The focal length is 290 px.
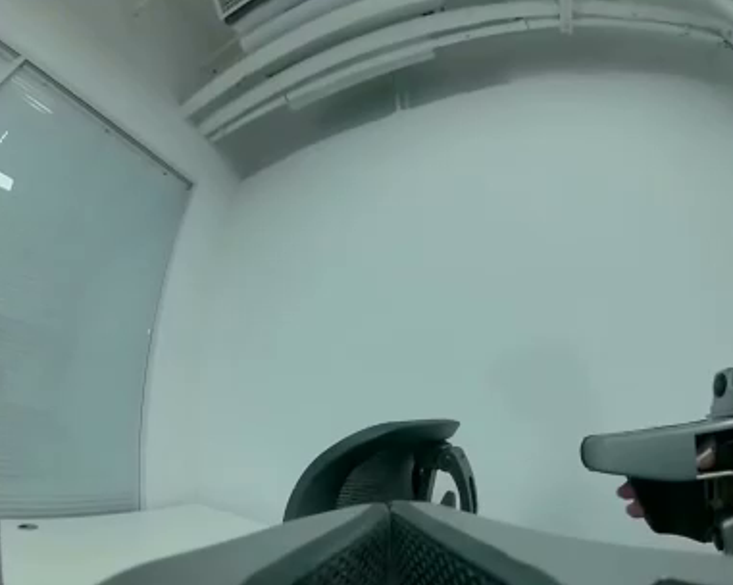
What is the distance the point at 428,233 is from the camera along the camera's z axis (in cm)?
110.0

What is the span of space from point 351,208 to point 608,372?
1171 mm

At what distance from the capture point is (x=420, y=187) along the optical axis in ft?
3.97

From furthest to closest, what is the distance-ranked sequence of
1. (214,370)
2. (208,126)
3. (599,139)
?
(208,126) > (214,370) > (599,139)

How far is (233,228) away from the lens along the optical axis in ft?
5.53

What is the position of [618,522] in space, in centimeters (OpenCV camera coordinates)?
(68.3, 58.5, 45.5)

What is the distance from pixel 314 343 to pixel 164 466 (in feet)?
2.90

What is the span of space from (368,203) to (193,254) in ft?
3.12

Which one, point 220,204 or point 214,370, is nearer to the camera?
point 214,370

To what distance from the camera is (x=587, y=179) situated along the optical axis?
92.3 cm

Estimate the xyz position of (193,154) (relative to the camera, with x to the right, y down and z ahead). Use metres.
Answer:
(-0.994, -0.828, 1.565)

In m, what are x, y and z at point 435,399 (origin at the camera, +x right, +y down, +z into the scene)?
(0.213, 0.326, 0.834)

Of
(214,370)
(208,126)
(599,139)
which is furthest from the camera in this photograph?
(208,126)

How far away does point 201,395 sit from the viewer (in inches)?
50.39

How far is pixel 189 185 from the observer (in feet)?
5.02

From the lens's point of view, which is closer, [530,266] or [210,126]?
[530,266]

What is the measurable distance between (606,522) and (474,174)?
1.29 m

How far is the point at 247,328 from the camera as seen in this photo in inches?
51.38

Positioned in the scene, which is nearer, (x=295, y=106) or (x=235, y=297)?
(x=235, y=297)

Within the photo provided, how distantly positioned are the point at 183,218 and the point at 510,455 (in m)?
1.80

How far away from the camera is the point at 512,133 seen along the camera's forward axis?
1.15m

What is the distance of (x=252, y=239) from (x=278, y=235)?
18.2 cm

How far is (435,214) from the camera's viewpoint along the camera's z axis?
112.2 centimetres
